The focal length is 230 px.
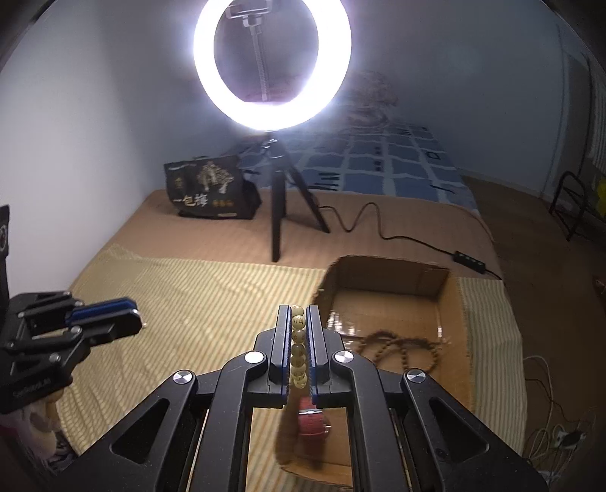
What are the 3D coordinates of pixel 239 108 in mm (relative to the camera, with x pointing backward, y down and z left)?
(-299, -218, 89)

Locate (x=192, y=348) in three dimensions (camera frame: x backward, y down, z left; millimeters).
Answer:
(-286, 138, 150)

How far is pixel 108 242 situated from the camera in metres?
0.52

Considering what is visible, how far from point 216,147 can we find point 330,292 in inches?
37.08

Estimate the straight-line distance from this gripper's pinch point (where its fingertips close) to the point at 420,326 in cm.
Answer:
21.9

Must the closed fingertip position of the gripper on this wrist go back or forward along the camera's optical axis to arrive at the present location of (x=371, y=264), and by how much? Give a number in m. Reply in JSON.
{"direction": "forward", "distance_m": 0.167}

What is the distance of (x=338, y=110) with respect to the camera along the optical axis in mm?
912

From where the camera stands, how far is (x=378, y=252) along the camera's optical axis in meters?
0.39

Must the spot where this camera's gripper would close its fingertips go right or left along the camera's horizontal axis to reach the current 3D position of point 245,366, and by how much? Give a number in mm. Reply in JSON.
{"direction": "left", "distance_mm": 19}

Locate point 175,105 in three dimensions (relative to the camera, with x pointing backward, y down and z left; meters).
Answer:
(-0.665, -0.554, 0.466)

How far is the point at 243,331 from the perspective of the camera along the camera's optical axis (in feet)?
1.00

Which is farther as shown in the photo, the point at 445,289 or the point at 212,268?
the point at 212,268

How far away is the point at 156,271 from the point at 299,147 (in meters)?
0.72

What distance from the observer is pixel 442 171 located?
2.128ft

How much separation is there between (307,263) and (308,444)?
0.28 m

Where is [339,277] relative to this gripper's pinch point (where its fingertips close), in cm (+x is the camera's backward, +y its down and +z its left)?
(-19.0, 0.0, -5.6)

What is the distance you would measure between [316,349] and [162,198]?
752mm

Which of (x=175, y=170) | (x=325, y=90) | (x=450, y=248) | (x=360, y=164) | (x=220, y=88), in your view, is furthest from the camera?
(x=360, y=164)

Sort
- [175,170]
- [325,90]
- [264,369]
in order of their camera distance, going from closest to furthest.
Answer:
1. [264,369]
2. [325,90]
3. [175,170]

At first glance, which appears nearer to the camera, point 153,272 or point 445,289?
point 445,289

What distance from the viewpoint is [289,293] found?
13.62 inches

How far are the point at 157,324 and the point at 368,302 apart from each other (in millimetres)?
332

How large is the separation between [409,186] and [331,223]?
293 mm

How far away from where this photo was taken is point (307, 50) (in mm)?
189

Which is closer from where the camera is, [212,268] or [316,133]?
[212,268]

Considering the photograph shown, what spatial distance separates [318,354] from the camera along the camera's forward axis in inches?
3.09

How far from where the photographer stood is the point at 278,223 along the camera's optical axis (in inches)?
15.36
